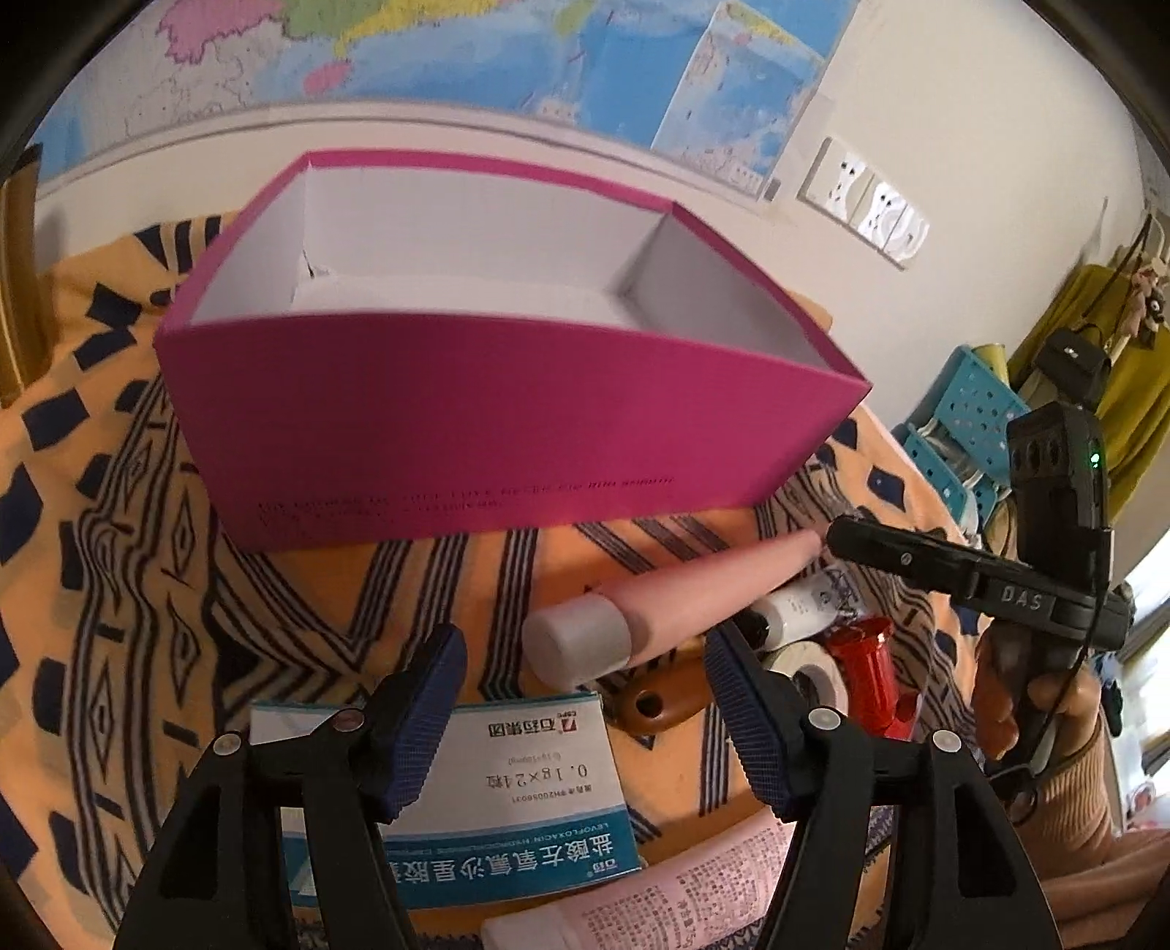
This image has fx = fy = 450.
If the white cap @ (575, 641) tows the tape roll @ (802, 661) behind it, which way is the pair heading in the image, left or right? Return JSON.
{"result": "left"}
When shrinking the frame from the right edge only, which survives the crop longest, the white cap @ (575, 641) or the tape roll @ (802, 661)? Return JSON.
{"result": "the white cap"}
